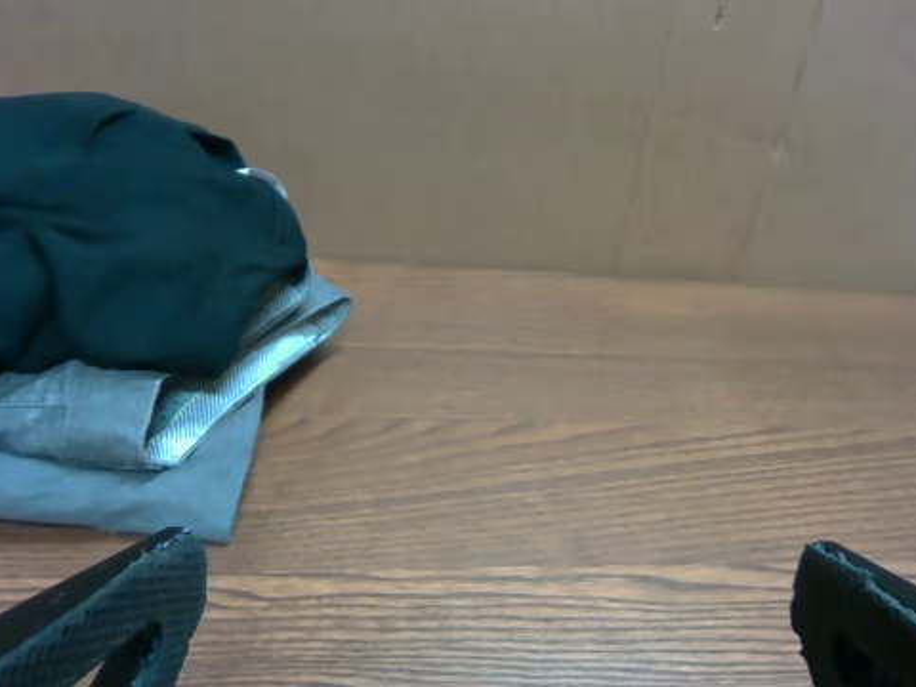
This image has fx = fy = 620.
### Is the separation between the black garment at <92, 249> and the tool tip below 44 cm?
Yes.

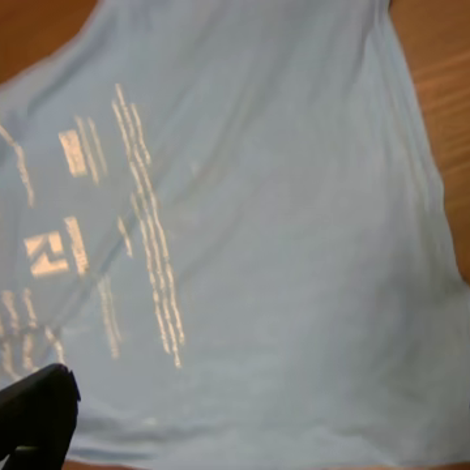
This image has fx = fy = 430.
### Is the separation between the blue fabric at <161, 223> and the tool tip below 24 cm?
No.

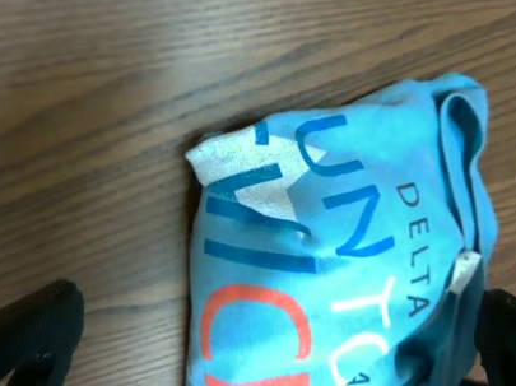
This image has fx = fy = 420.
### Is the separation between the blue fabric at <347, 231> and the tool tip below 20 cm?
Yes.

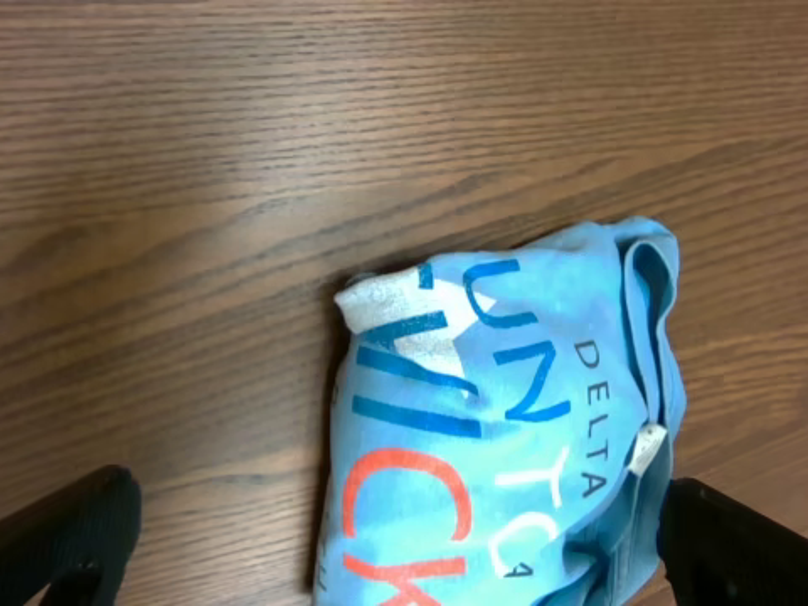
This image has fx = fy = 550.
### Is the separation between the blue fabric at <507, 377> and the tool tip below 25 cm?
Yes.

